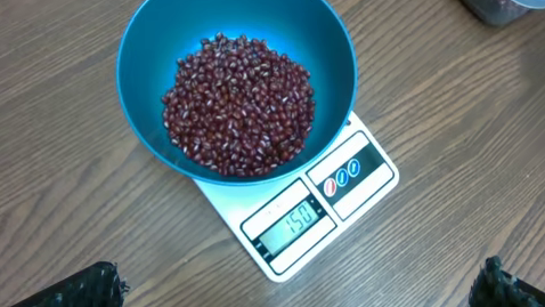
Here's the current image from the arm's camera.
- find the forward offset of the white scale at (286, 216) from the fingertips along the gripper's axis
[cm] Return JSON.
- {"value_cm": 19.5}
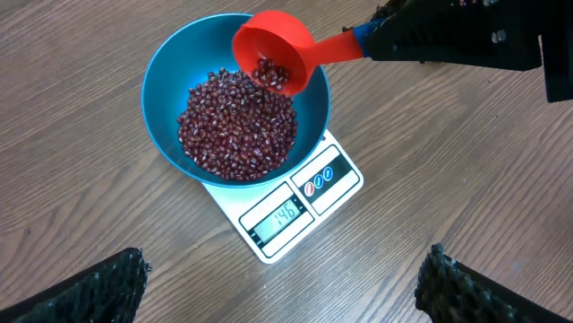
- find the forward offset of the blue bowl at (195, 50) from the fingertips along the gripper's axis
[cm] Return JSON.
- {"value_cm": 24.2}
